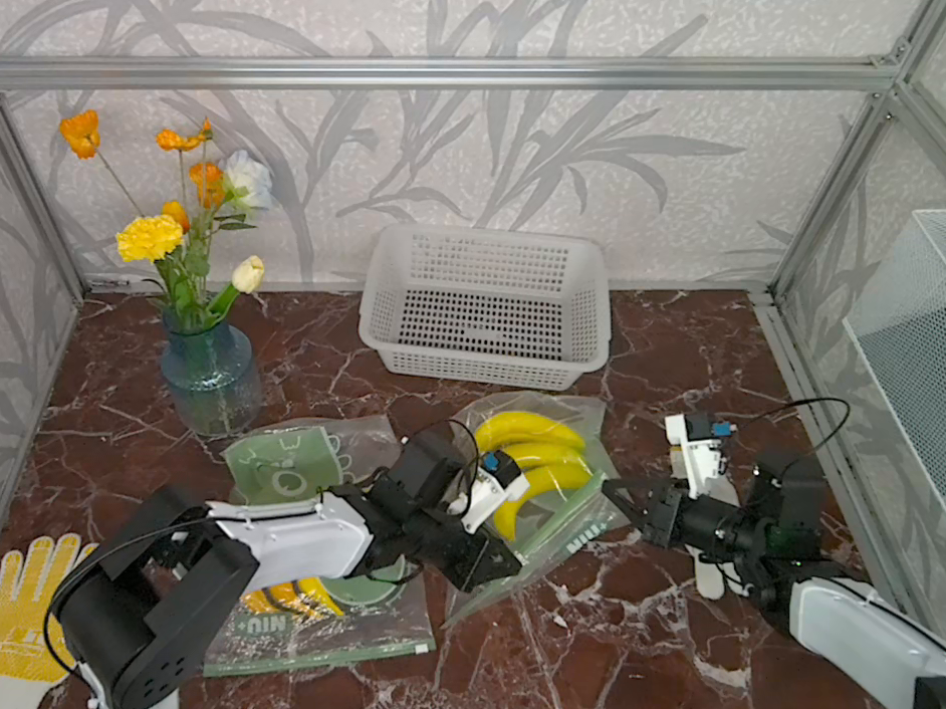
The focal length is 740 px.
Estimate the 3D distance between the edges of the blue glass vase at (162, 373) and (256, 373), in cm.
12.2
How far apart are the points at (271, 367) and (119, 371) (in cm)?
23.2
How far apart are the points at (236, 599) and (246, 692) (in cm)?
40.6
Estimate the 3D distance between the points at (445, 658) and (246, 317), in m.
0.615
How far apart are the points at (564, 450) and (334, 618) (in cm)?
37.3
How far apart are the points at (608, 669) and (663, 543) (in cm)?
19.2
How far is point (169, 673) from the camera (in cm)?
48.7
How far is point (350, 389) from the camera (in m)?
1.109
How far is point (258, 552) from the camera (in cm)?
52.3
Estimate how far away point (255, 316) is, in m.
1.203
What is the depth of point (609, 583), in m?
0.917
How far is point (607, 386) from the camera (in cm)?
110.9
